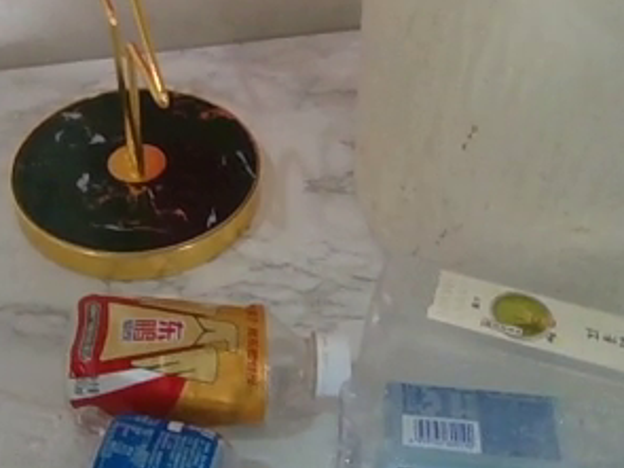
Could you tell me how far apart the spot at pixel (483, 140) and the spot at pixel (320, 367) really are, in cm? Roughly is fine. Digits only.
13
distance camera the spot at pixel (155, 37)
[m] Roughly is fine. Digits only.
0.64
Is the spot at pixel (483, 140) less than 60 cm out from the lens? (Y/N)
Y
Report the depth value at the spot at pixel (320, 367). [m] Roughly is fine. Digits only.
0.39
